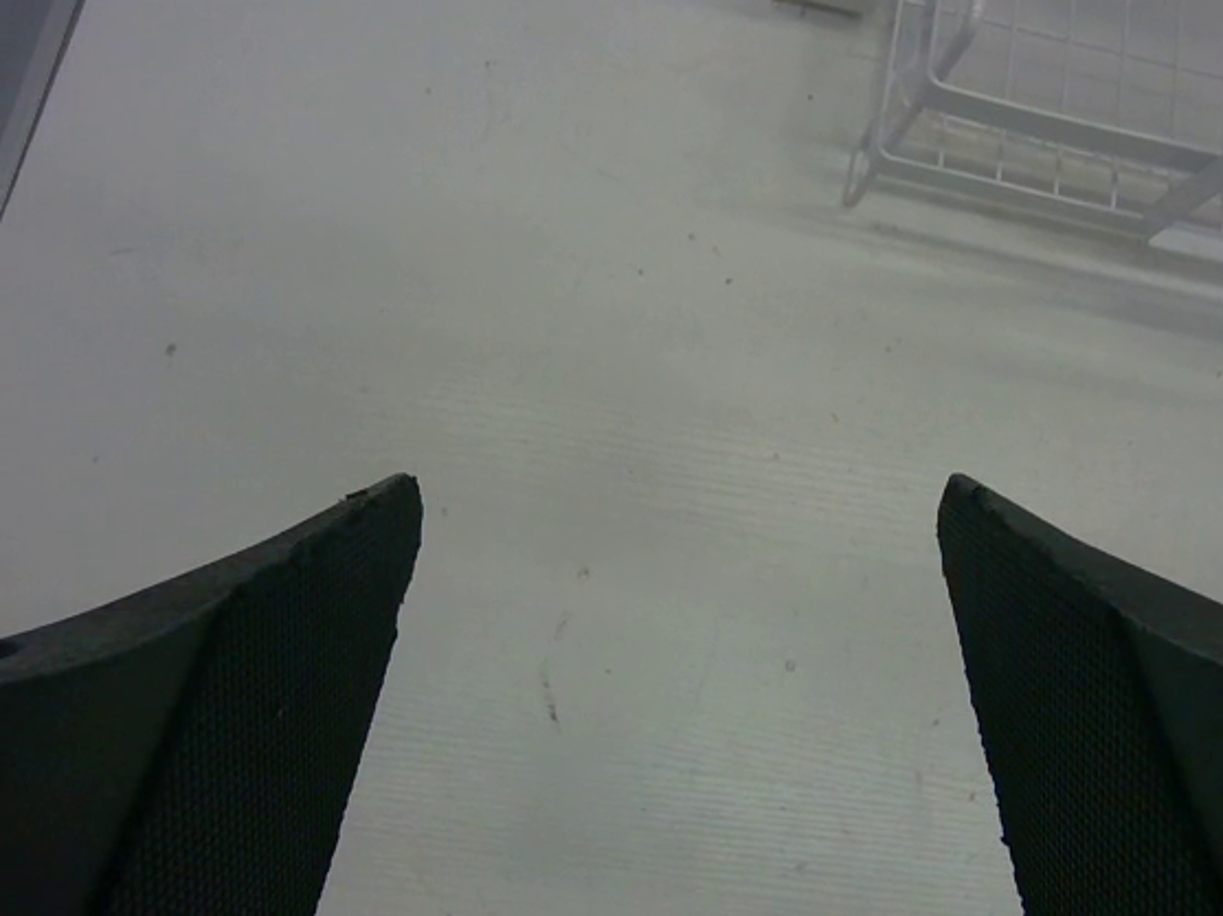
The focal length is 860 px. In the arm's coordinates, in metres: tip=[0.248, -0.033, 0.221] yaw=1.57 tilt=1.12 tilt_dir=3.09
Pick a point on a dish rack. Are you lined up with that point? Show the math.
Dish rack: pixel (1149, 49)
Where the gripper would land, going straight down: (632, 596)
Offset right in the image ≈ 0.255 m
Offset up in the image ≈ 0.271 m
Image right, in the arm's axes = (cos(yaw), sin(yaw)) = (cos(1.57), sin(1.57)) = (0.001, 1.000)
Image up, in the arm's axes = (-sin(yaw), cos(yaw)) = (-1.000, 0.001)
Move = offset right · image right + offset up · image up = 0.255 · (0.001, 1.000) + 0.271 · (-1.000, 0.001) = (-0.271, 0.255) m
Goal = tip + move = (0.248, -0.033) + (-0.271, 0.255) = (-0.023, 0.222) m
Length of the move = √((-0.271)² + 0.255²) = 0.372 m
Lined up (within 0.02 m)? 0.372 ≥ 0.02, so no
